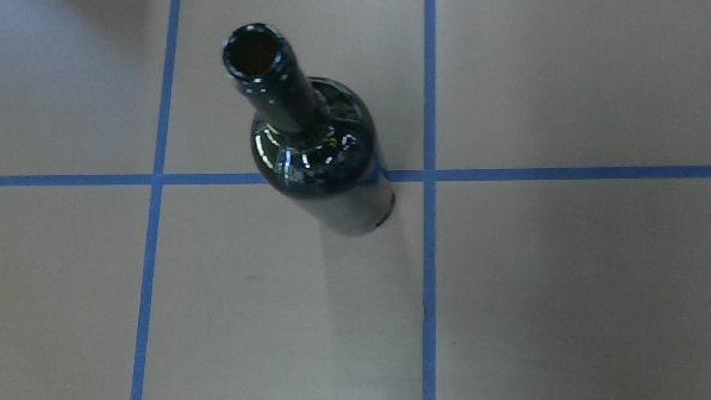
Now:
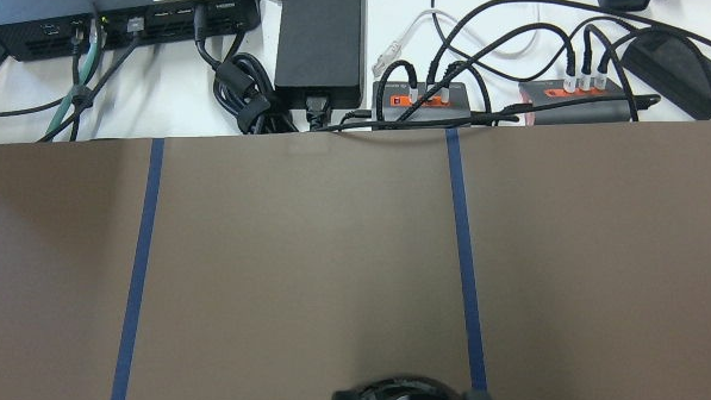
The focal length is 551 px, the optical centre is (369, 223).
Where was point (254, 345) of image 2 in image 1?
hidden
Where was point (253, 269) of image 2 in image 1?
hidden
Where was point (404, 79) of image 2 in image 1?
out of view
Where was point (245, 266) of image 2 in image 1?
hidden
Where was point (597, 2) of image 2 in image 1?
out of view
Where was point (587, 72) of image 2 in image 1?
out of view
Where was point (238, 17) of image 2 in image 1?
out of view
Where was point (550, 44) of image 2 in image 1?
out of view
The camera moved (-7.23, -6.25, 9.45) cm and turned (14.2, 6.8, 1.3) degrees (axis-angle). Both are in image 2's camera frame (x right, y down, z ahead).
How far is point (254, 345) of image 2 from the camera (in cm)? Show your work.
In image 1: hidden, so can't triangulate
Depth by eye ≈ 38.2 cm
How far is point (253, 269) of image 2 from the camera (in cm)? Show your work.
In image 1: hidden, so can't triangulate
Depth by eye ≈ 40.6 cm
